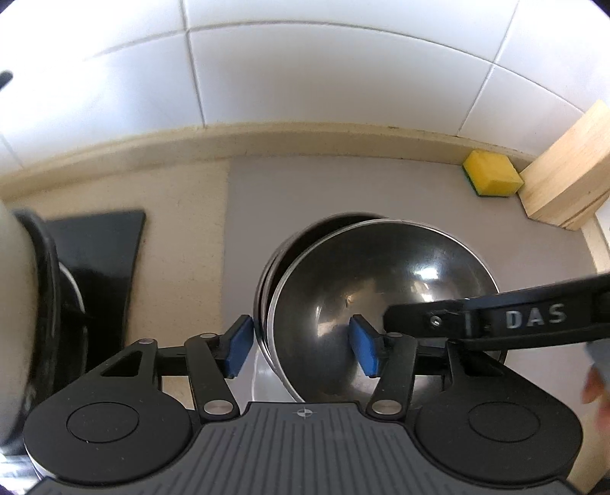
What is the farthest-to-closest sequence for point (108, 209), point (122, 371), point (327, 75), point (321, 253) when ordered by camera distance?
1. point (108, 209)
2. point (327, 75)
3. point (321, 253)
4. point (122, 371)

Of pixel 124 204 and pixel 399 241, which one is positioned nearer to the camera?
pixel 399 241

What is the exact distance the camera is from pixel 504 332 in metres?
0.067

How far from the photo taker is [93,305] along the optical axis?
218mm

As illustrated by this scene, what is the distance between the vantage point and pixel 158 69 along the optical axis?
8.15 inches

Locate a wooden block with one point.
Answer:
(568, 171)

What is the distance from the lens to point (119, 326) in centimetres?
21.2

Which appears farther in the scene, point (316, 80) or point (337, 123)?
point (337, 123)

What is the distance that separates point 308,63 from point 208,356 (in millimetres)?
256

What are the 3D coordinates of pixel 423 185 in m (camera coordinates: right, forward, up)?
(0.137, 0.304, 0.078)

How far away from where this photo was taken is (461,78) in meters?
0.224

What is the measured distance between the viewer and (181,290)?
234 millimetres

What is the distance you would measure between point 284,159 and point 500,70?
27.5 centimetres

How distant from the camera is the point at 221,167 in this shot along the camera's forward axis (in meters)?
0.305

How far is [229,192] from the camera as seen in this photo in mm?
288

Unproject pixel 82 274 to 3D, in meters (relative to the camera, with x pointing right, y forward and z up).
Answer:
(-0.238, 0.231, -0.024)

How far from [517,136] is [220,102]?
0.382 meters

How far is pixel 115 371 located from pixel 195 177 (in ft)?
0.880

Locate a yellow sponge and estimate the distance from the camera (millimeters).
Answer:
(492, 173), 287 millimeters
